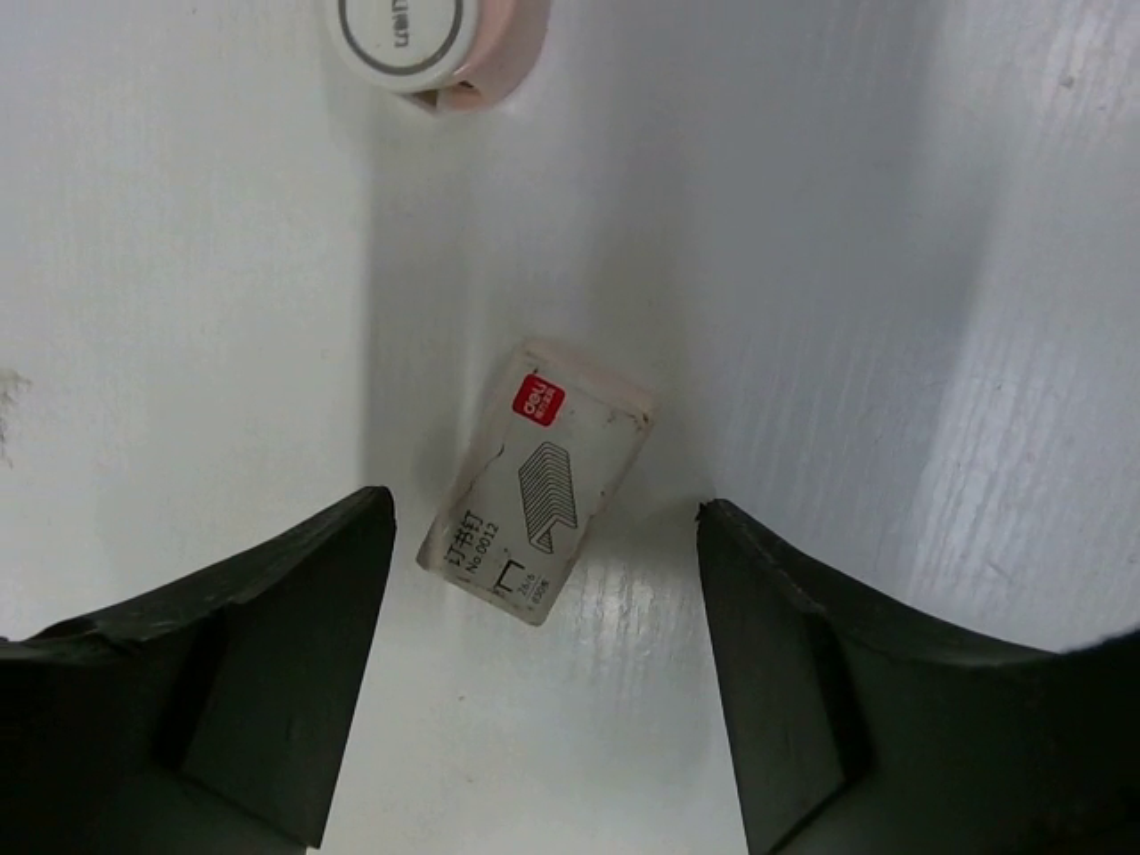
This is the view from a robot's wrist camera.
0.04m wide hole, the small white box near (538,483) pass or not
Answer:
Yes
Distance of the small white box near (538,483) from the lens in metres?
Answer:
That's 0.141m.
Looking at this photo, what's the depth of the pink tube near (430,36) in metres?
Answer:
Looks like 0.111m.
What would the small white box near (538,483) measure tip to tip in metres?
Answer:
Around 0.054m, longest side.
